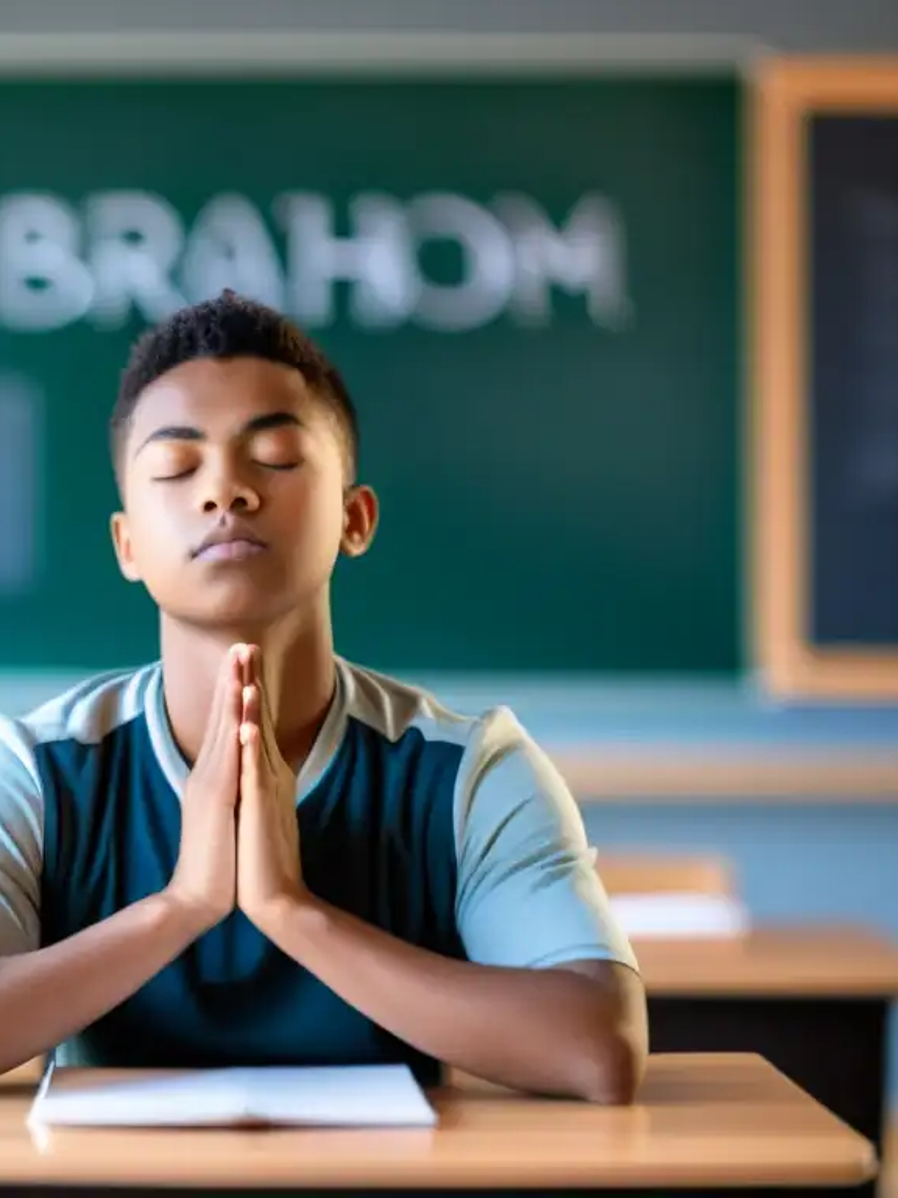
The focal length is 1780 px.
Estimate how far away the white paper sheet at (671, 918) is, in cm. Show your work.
Opposite edges: (613, 915), (748, 915)
Real size ~ 20.5 cm
Size in pixels = 748 - 613 = 135 px
Depth = focal length * real size / size in pixels = 1780 * 20.5 / 135 = 270.3 cm
